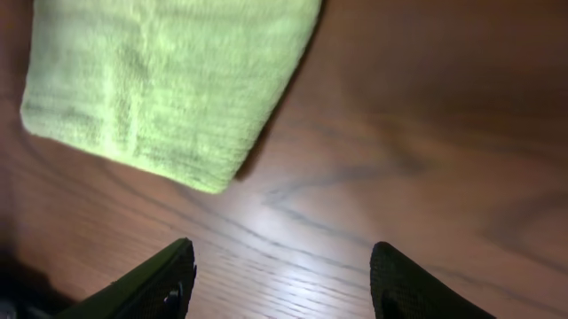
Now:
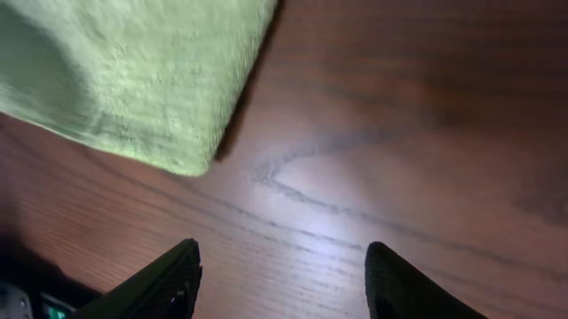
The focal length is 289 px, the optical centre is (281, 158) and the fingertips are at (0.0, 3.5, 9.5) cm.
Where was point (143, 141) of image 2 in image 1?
[172, 161]
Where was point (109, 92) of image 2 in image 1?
[143, 117]
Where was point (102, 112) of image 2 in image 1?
[136, 134]
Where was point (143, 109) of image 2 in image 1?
[174, 133]
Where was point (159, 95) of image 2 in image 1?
[191, 121]
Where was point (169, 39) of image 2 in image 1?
[206, 76]
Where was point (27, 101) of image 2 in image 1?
[67, 125]
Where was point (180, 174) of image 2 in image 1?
[199, 190]
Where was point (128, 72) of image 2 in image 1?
[163, 100]
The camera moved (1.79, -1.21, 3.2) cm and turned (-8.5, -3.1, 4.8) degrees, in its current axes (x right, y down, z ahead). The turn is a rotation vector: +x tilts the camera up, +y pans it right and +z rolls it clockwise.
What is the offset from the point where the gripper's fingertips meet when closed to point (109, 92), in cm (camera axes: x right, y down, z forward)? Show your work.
Match in image 1: (143, 117)
Lens distortion: small
Corrected for the turn = (143, 117) rotated by (8.5, 3.1, -4.8) degrees = (153, 85)
Shift in x = 153 − 109 = 44 px
Pixels from centre = 153 − 281 = -128 px
Depth = (focal length × move right − pixels from centre × move ahead) ÷ shift = (289 × 1.79 − (-128) × 3.2) ÷ 44 = (517.31 − (-409.6)) ÷ 44 = 926.91 ÷ 44 = 21.1 cm
Right of the camera = (x − centre x) × depth ÷ focal length = (109 − 281) × 21.1 ÷ 289 = -12.6 cm
Down from the camera = (y − centre y) × depth ÷ focal length = (92 − 158) × 21.1 ÷ 289 = -4.8 cm
Offset = (right, down, depth) − fingertips = (-12.6, -4.8, 21.1) − (0.0, 3.5, 9.5) = (-12.6, -8.3, 11.6) cm
Between the fingers? no
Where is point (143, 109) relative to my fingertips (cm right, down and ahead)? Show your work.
Match in image 1: (174, 133)
Lens distortion: small
Corrected for the turn = (174, 133) rotated by (8.5, 3.1, -4.8) degrees = (186, 98)
Shift in x = 186 − 143 = 43 px
Pixels from centre = 186 − 281 = -95 px
Depth = (focal length × move right − pixels from centre × move ahead) ÷ shift = (289 × 1.79 − (-95) × 3.2) ÷ 43 = (517.31 − (-304)) ÷ 43 = 821.31 ÷ 43 = 19.1 cm
Right of the camera = (x − centre x) × depth ÷ focal length = (143 − 281) × 19.1 ÷ 289 = -9.1 cm
Down from the camera = (y − centre y) × depth ÷ focal length = (109 − 158) × 19.1 ÷ 289 = -3.2 cm
Offset = (right, down, depth) − fingertips = (-9.1, -3.2, 19.1) − (0.0, 3.5, 9.5) = (-9.1, -6.7, 9.6) cm
Between the fingers? no
